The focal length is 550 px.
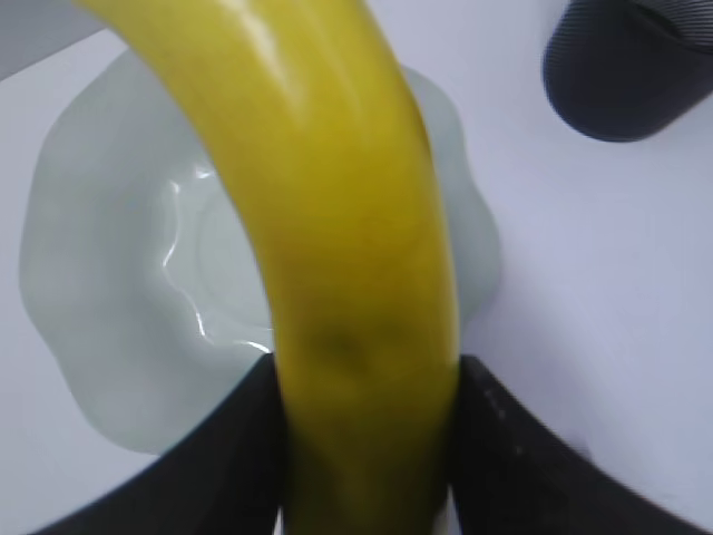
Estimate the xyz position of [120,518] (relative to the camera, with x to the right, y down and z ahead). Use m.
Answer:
(-0.027, 0.031, 0.063)

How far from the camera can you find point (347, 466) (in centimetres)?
9.1

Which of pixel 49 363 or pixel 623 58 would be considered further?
pixel 49 363

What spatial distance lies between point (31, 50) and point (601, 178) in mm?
322

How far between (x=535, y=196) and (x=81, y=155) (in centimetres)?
22.4

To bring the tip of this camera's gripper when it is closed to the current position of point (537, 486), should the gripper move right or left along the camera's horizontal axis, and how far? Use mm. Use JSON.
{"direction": "right", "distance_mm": 21}

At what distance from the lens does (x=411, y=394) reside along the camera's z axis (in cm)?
8.8

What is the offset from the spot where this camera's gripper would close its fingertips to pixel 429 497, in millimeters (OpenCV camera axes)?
(10, 9, -23)

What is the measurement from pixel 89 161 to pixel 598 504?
260mm

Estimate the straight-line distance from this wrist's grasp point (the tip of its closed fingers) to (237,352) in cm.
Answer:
17.4

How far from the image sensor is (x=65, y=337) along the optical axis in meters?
0.24

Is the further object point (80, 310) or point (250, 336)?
point (250, 336)

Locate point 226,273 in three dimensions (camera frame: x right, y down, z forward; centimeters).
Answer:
(-6.9, 1.4, 29.2)

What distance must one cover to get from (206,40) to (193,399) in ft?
0.69

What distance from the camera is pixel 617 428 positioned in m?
0.27

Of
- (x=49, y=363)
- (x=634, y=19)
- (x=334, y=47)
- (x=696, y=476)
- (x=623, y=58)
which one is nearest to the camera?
(x=334, y=47)

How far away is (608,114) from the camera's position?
0.905ft

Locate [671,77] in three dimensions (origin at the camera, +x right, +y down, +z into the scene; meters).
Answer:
(0.130, -0.070, 0.228)

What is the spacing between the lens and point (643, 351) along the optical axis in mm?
273

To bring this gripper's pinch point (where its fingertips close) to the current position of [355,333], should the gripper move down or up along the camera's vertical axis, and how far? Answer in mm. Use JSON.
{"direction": "up", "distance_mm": 22}

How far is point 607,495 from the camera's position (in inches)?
2.73

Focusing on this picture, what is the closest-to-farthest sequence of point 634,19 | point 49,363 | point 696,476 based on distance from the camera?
point 634,19, point 696,476, point 49,363

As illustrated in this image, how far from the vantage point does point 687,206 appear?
28.1 centimetres

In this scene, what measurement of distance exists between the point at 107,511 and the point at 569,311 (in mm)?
253

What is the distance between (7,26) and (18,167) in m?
0.07

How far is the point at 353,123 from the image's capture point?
75mm
